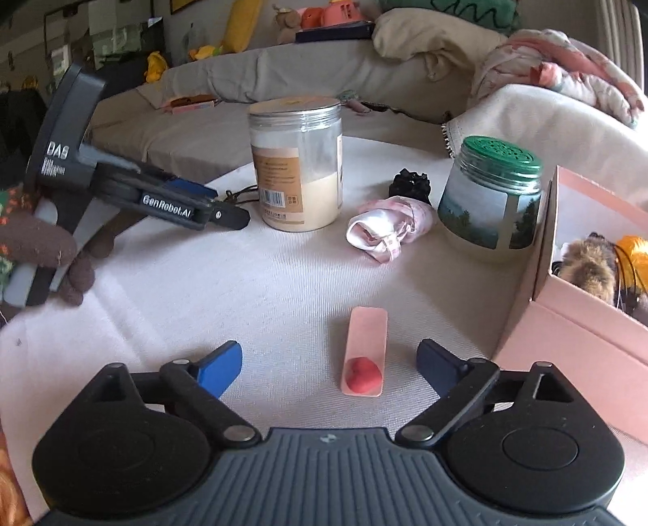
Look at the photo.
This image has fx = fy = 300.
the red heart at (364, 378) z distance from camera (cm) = 13.9
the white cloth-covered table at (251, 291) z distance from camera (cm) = 19.8
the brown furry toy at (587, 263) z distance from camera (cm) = 15.0
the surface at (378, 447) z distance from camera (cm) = 5.3
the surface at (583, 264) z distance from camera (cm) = 15.2
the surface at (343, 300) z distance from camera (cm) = 19.0
